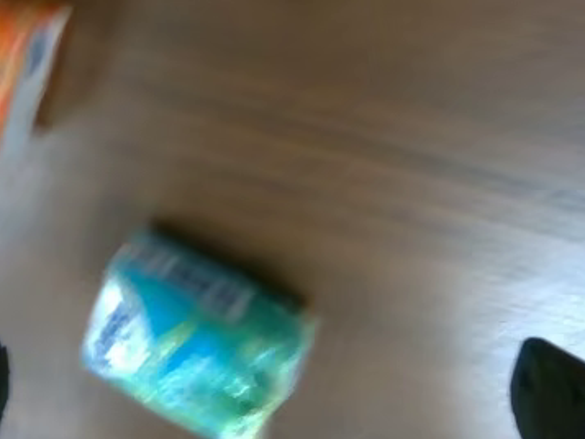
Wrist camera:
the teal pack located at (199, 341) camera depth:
177 mm
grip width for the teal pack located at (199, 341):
74 mm
